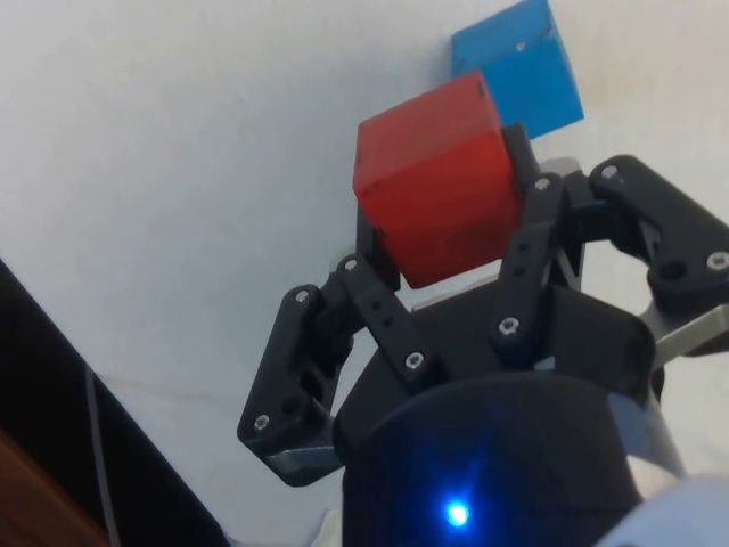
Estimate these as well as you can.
Depth-wise, which is further back, the spot at (237, 403) or the blue cube at (517, 67)?
the spot at (237, 403)
Find the depth of the spot at (73, 145).
around 43.6 centimeters
Find the distance between the spot at (38, 228) and the camera.
around 48.8 centimeters
What's the z-distance of the spot at (134, 389) from the camera?
around 61.0 centimeters
